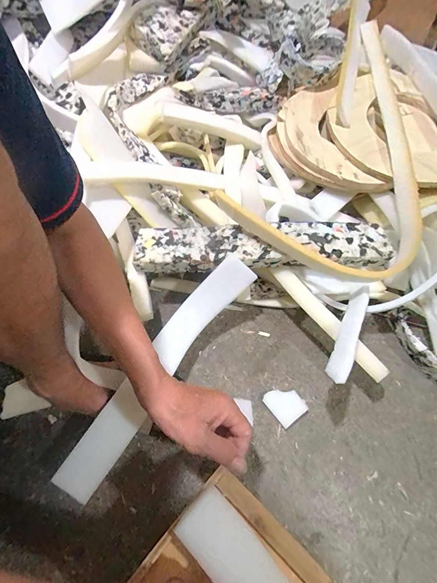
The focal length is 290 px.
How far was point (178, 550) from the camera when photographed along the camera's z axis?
0.320m

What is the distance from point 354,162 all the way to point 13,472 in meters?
0.769

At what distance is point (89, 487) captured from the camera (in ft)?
1.186

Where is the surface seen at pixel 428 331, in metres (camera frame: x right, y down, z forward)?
(0.379, 0.073, 0.529)

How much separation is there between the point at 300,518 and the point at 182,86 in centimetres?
81.1

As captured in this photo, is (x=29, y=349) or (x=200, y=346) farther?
(x=200, y=346)

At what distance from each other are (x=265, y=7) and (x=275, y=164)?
0.475m

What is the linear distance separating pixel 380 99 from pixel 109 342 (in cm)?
67.5

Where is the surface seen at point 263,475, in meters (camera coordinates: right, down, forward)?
(0.064, 0.263, 0.419)

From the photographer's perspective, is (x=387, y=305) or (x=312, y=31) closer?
(x=387, y=305)

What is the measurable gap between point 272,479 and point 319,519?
0.074m

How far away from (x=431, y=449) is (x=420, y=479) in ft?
0.162

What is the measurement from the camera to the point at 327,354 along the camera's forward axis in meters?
0.518

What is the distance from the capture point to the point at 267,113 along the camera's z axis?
600mm

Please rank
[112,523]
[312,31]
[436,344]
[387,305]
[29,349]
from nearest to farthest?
1. [29,349]
2. [112,523]
3. [387,305]
4. [436,344]
5. [312,31]

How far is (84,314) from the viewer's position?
0.336 meters

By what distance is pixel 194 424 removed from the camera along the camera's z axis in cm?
29.9

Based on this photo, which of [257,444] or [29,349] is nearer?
[29,349]

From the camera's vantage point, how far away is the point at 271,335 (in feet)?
1.764

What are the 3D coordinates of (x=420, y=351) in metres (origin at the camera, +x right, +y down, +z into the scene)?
(0.334, 0.098, 0.483)

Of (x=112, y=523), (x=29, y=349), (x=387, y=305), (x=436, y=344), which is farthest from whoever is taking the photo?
(x=436, y=344)

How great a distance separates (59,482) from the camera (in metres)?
0.355

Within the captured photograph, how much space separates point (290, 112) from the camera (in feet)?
1.964
